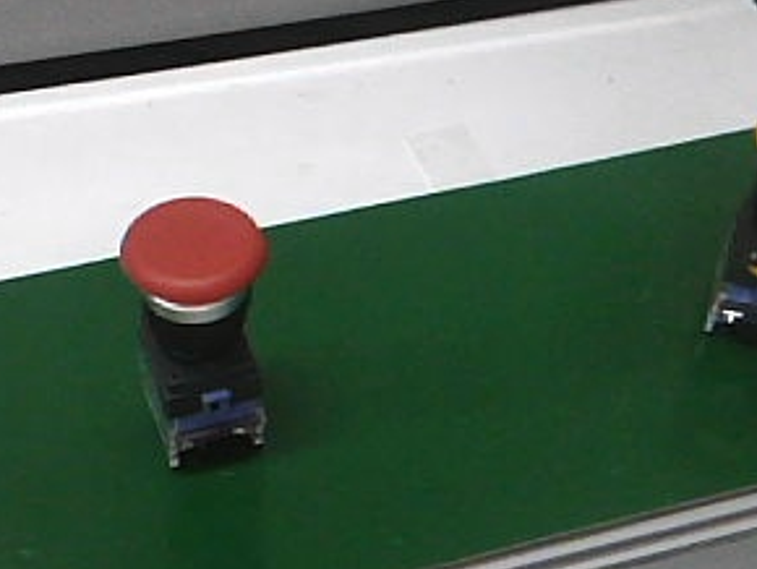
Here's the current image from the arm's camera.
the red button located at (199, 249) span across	37 mm
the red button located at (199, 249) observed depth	319 mm
